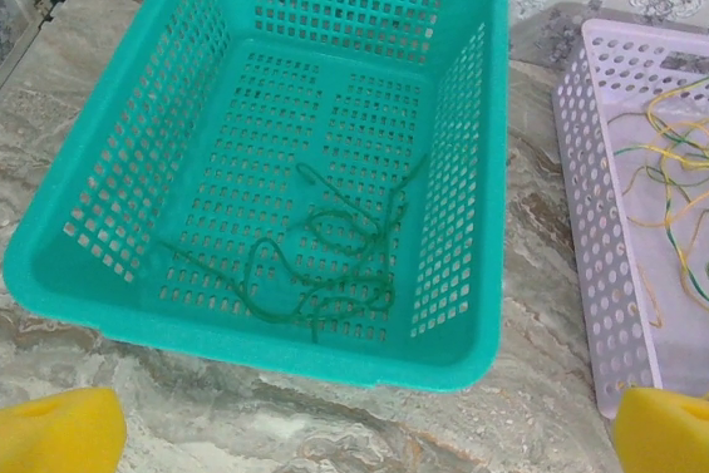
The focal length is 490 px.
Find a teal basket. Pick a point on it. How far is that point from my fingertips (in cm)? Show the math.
Where the fingertips would meet: at (368, 416), depth ≈ 9.3 cm
Teal basket: at (272, 192), depth ≈ 40.3 cm
Ahead = object depth − fingertip depth = 40.3 − 9.3 = 31.0 cm
Right of the fingertips ≈ -7.3 cm
Down from the fingertips ≈ -6.7 cm
Distance = √(ahead² + right² + down²) = √(31.0² + (-7.3)² + (-6.7)²) = 32.5 cm
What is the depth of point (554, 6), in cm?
45.6
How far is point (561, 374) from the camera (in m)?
0.366
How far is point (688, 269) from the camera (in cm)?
41.5
